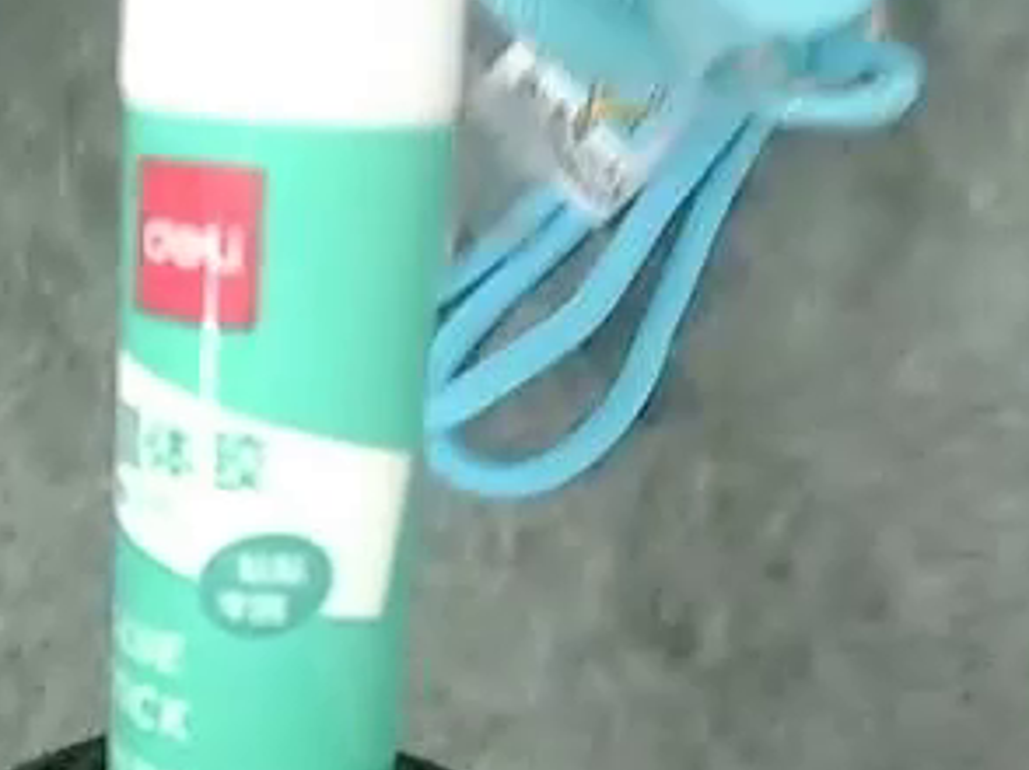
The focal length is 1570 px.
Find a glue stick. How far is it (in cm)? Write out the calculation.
Location: (260, 337)
Opposite edges: (116, 365), (420, 379)
Apparent size = √((420 − 116)² + (379 − 365)²) = 304 px
Actual size ≈ 2.1 cm
Distance from the camera = focal length × actual size / apparent size = 1570 × 2.1 / 304 = 10.8 cm
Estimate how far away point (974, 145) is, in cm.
24.7
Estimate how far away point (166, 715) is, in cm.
11.3
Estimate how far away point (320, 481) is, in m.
0.106
